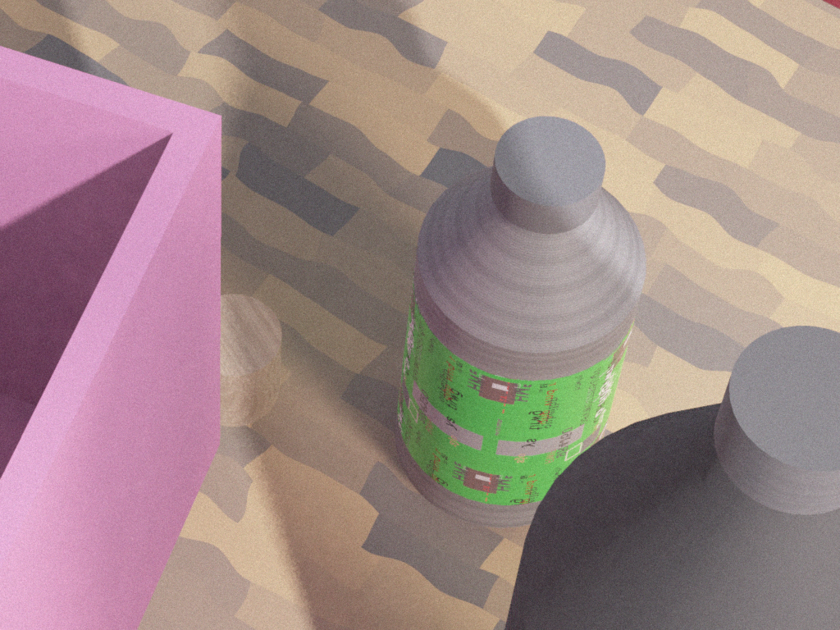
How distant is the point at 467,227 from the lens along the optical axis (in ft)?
2.237

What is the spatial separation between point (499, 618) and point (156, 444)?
5.17 inches

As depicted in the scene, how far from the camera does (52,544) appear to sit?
603 mm

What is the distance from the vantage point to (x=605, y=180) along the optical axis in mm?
845

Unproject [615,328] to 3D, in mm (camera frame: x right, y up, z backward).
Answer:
(55, -4, -690)

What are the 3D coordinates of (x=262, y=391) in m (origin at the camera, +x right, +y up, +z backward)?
(-0.049, -0.024, -0.771)

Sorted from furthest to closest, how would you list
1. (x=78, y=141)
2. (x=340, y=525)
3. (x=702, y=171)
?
(x=702, y=171) → (x=340, y=525) → (x=78, y=141)

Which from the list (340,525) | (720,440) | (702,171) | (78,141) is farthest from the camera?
(702,171)

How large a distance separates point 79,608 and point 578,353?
154 millimetres

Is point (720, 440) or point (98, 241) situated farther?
point (98, 241)

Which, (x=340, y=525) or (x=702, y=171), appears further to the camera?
(x=702, y=171)

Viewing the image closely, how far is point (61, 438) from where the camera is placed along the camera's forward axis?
58.2cm

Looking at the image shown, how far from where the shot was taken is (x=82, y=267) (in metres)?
0.701

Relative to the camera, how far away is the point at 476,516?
2.511 feet

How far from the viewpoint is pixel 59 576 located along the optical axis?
0.622 meters

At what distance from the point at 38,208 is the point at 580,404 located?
16.5cm

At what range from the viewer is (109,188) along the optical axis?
664 millimetres

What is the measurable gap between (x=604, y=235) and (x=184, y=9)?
0.818 ft

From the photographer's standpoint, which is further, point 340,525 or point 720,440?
point 340,525

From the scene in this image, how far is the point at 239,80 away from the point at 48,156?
0.204 meters

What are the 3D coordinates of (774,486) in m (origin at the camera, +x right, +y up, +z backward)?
(0.062, -0.030, -0.435)

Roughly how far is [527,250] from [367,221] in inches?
6.50

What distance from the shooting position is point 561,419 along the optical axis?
718mm
